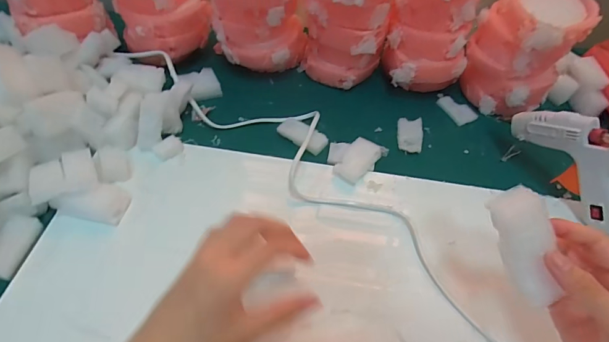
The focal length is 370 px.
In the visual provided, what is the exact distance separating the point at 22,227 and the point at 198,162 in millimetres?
165

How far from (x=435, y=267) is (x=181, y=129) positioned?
0.310 m

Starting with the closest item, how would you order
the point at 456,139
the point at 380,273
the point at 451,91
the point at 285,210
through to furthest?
the point at 380,273 < the point at 285,210 < the point at 456,139 < the point at 451,91

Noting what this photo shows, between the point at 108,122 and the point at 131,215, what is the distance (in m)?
0.106

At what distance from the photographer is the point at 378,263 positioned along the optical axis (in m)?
0.334

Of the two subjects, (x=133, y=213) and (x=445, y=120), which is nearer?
(x=133, y=213)

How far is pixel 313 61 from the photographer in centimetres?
48.5

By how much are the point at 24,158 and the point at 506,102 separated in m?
0.534

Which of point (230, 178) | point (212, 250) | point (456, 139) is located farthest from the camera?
point (456, 139)

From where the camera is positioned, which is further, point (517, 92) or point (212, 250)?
point (517, 92)

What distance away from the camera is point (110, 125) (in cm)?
38.5

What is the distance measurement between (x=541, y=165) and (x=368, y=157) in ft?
0.687

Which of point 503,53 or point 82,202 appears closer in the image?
point 82,202

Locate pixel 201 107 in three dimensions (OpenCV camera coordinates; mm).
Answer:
(-126, -78, 449)

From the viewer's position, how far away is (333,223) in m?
0.359

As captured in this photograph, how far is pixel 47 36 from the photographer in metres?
0.422

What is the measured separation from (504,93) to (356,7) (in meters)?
0.212

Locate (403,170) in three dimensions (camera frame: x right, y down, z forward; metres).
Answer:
(0.110, 0.000, 0.408)

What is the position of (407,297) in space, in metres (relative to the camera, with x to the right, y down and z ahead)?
(0.089, 0.109, 0.319)

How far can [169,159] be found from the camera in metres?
0.397

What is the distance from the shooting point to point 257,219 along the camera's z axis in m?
0.249

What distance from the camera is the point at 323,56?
489mm

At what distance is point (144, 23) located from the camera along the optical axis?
1.436 ft
